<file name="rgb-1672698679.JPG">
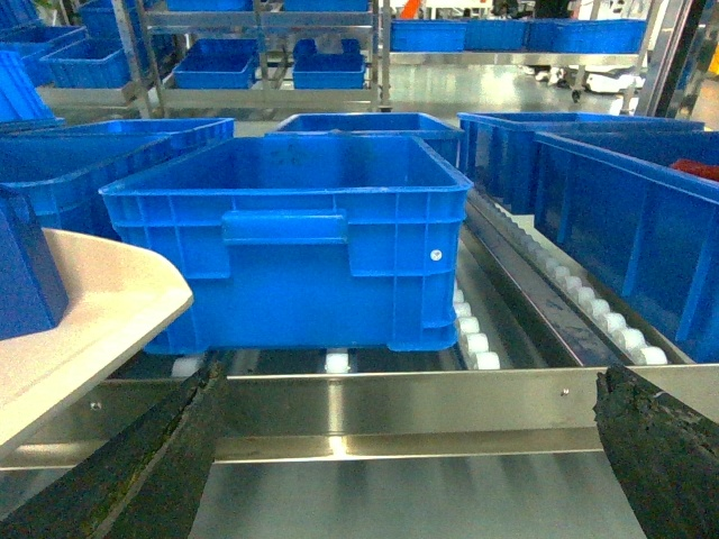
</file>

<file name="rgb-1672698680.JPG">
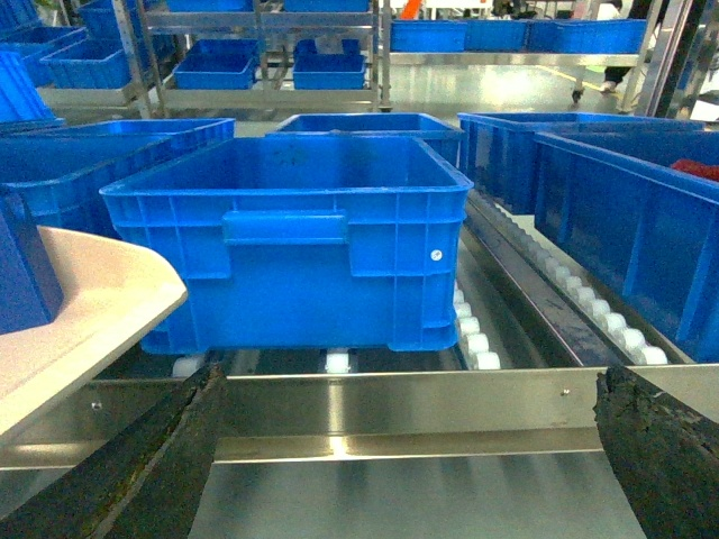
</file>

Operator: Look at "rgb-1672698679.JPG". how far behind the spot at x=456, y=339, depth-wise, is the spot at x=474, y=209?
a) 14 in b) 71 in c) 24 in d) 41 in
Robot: a
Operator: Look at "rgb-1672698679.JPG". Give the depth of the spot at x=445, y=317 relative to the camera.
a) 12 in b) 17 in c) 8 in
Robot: b
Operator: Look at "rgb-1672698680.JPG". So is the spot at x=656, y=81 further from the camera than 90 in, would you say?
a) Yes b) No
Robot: b
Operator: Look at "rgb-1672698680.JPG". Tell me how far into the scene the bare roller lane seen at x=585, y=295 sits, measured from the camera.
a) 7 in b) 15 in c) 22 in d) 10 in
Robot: c
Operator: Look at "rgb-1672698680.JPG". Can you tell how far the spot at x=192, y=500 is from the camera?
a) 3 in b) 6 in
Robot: a
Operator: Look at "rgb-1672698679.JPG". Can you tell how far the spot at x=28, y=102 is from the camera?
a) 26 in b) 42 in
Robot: b
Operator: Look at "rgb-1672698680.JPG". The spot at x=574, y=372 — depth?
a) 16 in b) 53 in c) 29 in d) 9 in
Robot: a
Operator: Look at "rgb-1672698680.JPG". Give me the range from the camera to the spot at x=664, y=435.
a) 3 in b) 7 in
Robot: a
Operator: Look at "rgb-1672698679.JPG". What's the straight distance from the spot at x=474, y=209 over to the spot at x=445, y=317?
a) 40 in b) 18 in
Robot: b
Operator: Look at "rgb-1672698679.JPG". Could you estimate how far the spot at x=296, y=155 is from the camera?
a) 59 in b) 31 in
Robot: b
